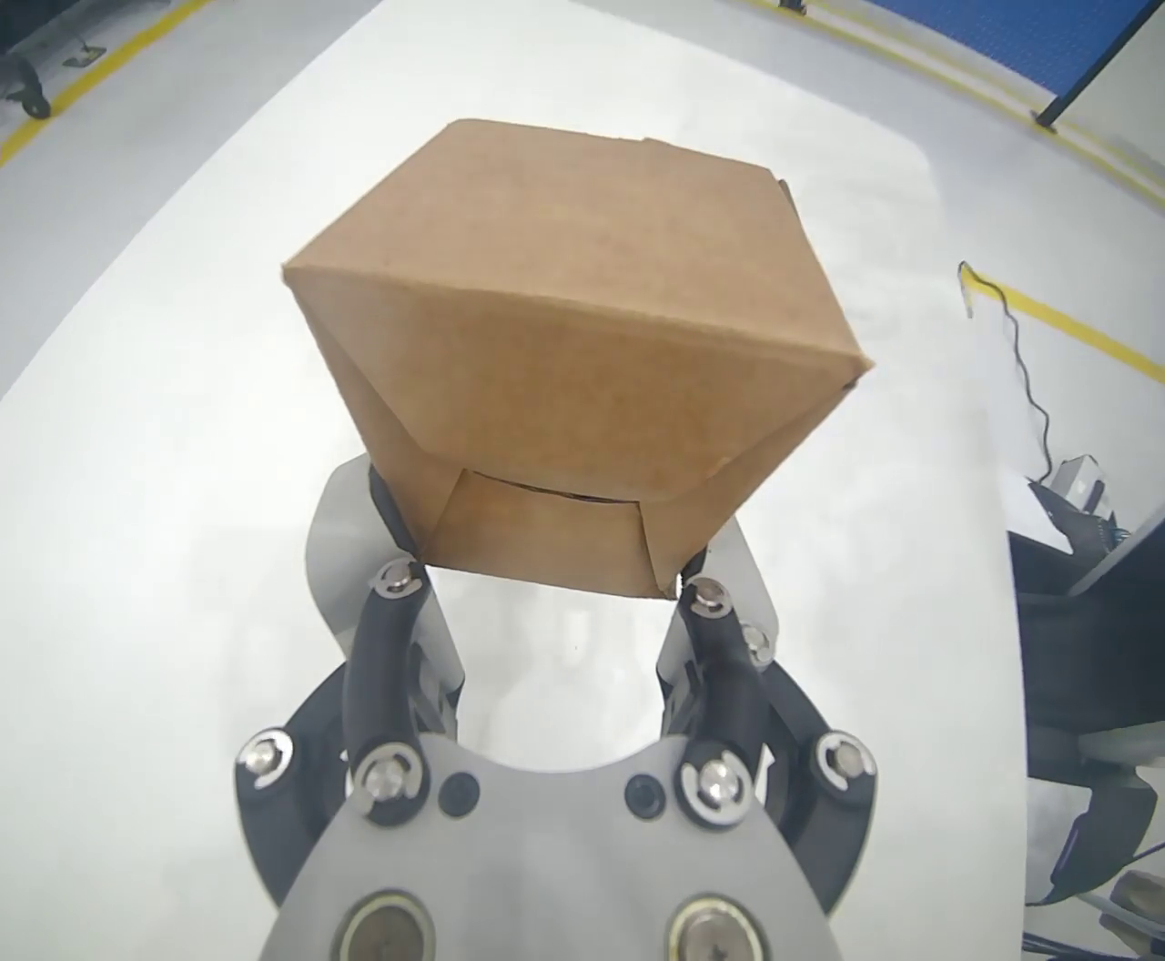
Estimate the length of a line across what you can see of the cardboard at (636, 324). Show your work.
True span ≈ 8.9 cm
Edge pixels: (369, 453), (807, 242)
Span in pixels = √((807 - 369)² + (453 - 242)²) = 486 px
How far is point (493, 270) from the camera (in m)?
0.058
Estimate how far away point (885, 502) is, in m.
0.270
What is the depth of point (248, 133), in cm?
29.1
